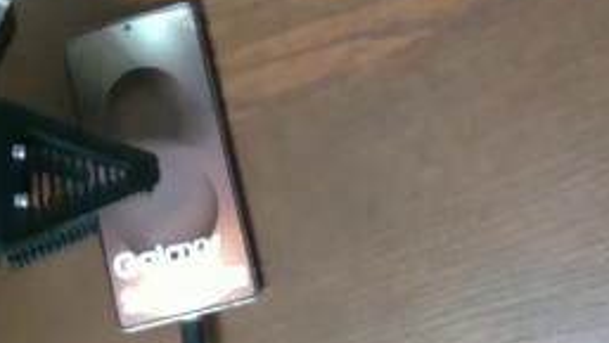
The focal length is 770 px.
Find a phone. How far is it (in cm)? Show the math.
Position in the image: (176, 242)
Edges: (129, 17), (192, 318)
Size in the image = √((192 − 129)² + (318 − 17)²) = 308 px
Physical size ≈ 16.9 cm
Distance from the camera = focal length × physical size / size in the image = 770 × 16.9 / 308 = 42.2 cm
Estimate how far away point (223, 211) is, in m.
0.406
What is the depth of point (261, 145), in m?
0.405
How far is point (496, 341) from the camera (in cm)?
35.8
